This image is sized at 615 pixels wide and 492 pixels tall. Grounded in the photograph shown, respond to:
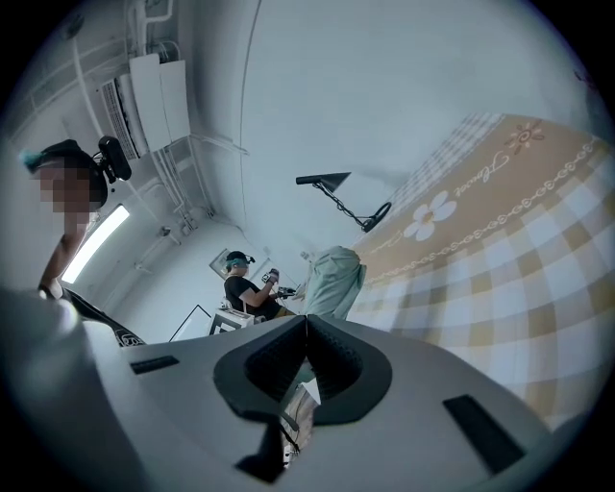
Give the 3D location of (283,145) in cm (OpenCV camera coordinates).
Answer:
(-18.6, -79.5, 103.5)

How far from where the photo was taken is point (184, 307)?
6.332 ft

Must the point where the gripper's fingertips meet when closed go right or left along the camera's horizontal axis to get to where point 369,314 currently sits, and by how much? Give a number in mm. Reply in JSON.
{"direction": "right", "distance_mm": 157}

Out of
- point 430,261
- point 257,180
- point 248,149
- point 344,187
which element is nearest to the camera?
point 430,261

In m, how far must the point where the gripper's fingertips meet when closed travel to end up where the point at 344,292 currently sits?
0.118

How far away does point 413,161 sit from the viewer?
2.114ft

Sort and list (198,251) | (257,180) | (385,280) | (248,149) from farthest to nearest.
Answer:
(198,251), (257,180), (248,149), (385,280)

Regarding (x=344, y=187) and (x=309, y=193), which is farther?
(x=309, y=193)

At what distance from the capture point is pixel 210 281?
2.274 meters

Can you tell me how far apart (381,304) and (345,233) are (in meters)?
1.117

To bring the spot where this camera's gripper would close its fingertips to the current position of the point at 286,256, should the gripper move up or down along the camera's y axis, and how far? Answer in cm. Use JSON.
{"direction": "down", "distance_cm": 15.3}

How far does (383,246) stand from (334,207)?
0.802 metres

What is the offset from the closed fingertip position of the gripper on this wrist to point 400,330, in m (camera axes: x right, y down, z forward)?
(0.169, 0.097, 0.100)

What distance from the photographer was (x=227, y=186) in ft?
6.374

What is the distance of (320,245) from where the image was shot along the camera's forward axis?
5.708 ft

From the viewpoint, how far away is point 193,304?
2.013 metres

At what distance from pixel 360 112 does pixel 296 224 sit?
125.7 cm

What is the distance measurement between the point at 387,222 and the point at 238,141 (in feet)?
5.097

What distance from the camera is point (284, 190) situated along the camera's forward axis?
1.406m

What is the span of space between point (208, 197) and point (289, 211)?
1.946 meters

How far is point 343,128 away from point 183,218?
284.5 cm

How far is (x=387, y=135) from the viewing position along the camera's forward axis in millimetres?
635

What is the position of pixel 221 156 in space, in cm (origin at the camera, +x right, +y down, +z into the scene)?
(-107.0, -110.1, 150.3)

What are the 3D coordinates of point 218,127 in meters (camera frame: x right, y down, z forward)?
(-0.980, -1.295, 1.204)

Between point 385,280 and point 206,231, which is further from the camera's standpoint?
point 206,231

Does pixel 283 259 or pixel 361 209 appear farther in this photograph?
pixel 283 259

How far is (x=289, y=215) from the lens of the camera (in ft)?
5.402
